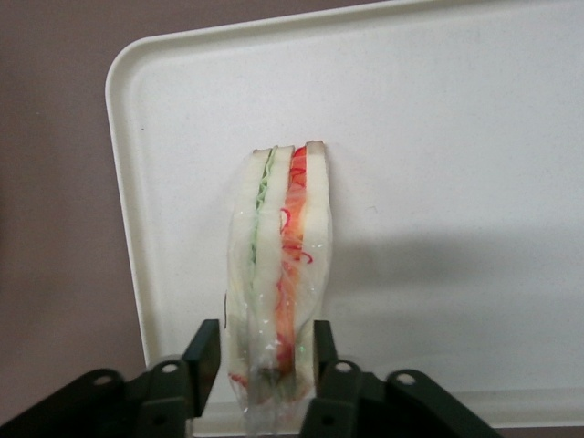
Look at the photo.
> Of the sandwich at <278, 265> and the tray at <456, 137>, which has the smaller depth?
the sandwich
> Of the surface at <387, 135> and the surface at <317, 276>, which has the smaller depth?
the surface at <317, 276>
> Of the surface at <25, 336> and the surface at <435, 181>, which has the smaller depth?
the surface at <435, 181>
